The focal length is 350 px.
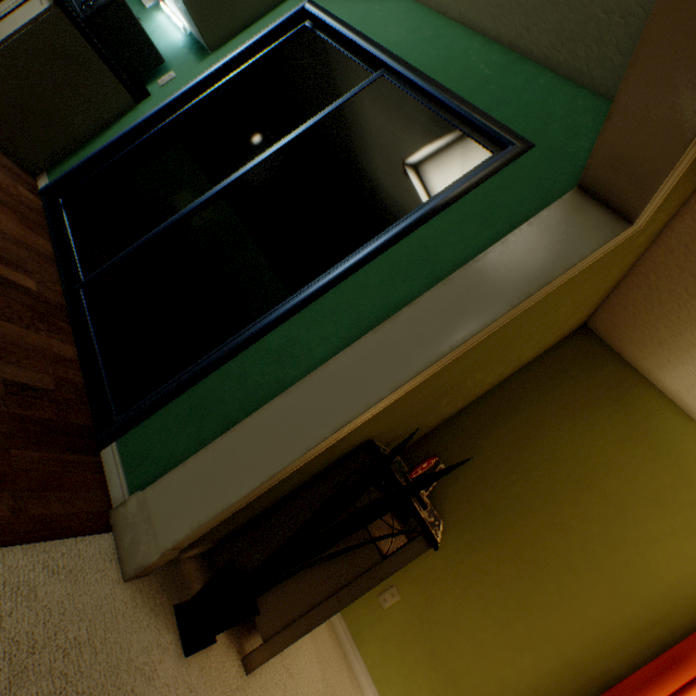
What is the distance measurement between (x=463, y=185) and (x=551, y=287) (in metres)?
0.55

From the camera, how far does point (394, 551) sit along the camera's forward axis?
142 cm

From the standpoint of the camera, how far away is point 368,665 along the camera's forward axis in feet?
6.72

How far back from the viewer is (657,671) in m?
1.62

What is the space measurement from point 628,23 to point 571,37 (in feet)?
0.75

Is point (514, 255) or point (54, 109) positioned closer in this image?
point (514, 255)

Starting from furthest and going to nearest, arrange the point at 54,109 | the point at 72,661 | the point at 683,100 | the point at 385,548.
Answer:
the point at 54,109 > the point at 385,548 > the point at 72,661 > the point at 683,100

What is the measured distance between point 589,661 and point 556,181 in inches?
93.2

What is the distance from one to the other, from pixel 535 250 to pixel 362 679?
248 cm

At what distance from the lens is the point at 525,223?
50.3 inches

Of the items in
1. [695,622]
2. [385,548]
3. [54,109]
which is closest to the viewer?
[385,548]

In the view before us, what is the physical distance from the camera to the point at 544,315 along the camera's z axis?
1596 millimetres

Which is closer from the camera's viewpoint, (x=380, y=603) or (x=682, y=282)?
(x=682, y=282)

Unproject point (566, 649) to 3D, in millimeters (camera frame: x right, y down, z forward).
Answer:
(1160, 1606, 1852)

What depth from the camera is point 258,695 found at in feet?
4.51

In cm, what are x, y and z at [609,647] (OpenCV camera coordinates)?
(136, 156, 181)

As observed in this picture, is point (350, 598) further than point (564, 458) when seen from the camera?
No

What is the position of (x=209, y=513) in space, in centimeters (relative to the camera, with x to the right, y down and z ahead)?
(-48, 57, 120)

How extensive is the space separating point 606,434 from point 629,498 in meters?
0.36

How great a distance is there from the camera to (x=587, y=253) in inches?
46.4

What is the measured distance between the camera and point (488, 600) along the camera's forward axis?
79.0 inches

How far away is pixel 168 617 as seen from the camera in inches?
48.9

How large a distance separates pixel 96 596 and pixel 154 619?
23 cm
